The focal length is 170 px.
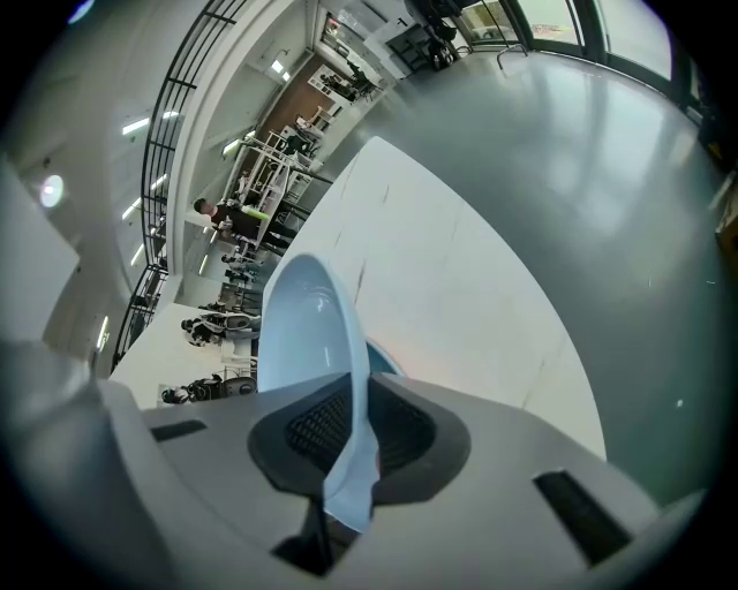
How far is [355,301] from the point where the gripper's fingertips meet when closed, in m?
0.147

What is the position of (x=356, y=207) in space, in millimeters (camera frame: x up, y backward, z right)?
(154, -305, -19)

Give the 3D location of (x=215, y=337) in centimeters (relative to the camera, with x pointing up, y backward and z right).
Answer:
(-94.1, -283.8, -310.2)

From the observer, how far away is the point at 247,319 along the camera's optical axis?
3.363 meters

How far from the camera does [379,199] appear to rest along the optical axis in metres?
0.261

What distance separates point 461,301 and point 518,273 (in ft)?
0.176

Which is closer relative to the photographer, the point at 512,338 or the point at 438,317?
the point at 512,338

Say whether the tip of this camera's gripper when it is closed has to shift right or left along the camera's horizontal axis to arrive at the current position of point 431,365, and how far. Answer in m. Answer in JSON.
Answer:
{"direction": "right", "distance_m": 0.068}

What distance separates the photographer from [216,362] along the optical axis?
2.642 meters

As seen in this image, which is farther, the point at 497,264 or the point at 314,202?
the point at 314,202

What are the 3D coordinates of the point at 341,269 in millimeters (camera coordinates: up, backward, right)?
(37, -292, -43)

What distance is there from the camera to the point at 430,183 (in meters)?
0.195

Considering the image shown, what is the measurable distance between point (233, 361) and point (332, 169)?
4.114 metres

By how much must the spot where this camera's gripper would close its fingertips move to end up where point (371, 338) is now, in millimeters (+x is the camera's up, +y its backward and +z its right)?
(-6, -106, 13)

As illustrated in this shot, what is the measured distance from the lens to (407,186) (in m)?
0.224

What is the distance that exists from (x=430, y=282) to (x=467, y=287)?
0.125 feet

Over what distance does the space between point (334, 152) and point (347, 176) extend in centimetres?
362.6

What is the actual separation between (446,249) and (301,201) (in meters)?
4.115

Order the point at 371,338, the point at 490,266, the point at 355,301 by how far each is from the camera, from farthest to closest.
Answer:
the point at 355,301 → the point at 371,338 → the point at 490,266

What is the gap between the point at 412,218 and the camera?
0.678ft

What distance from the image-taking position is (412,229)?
0.203 meters

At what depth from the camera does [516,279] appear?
0.116m

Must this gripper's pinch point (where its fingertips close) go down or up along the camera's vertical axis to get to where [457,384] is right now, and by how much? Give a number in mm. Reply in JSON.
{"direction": "down", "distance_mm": 28}

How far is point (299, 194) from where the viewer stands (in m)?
3.869

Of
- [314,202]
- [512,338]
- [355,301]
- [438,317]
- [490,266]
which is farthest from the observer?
[314,202]

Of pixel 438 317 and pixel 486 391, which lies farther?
pixel 438 317

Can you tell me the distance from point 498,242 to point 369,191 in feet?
0.774
